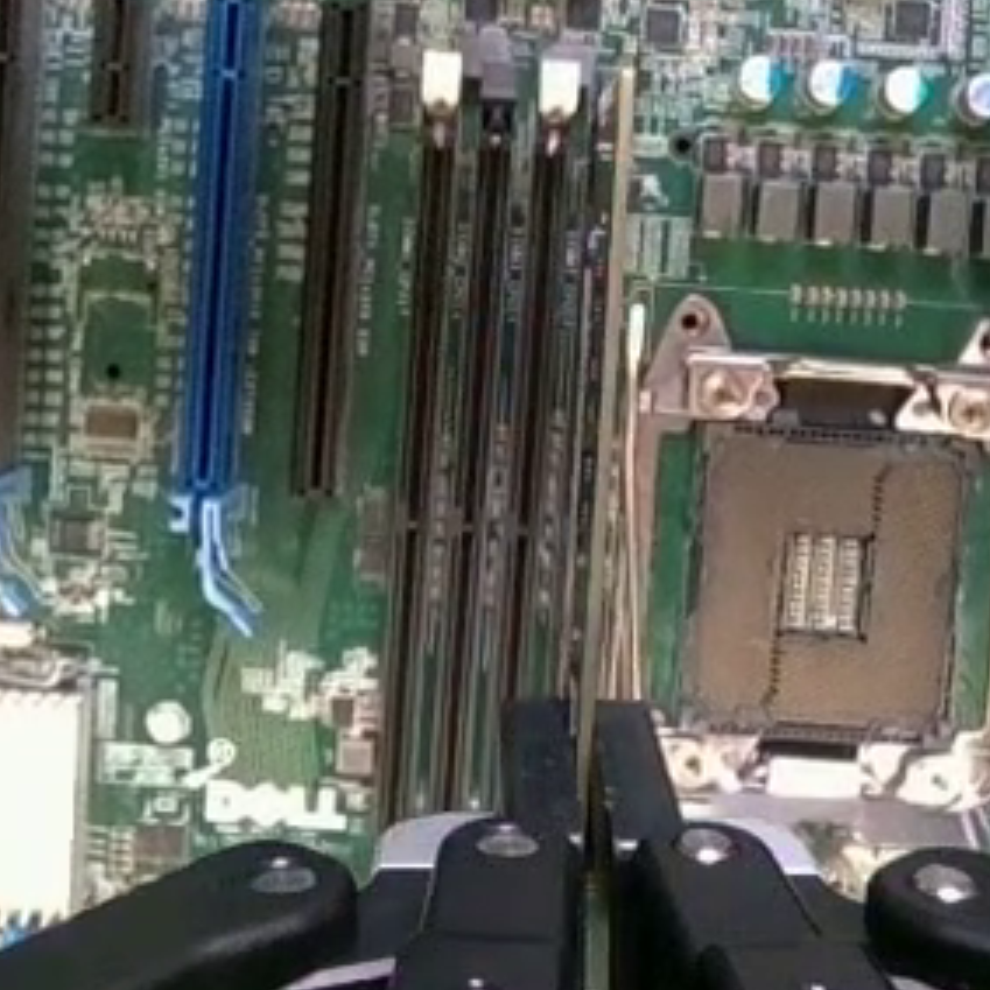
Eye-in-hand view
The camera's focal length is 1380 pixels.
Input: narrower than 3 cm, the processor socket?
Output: Nope
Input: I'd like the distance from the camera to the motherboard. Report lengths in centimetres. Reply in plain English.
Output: The depth at the motherboard is 25.5 cm.
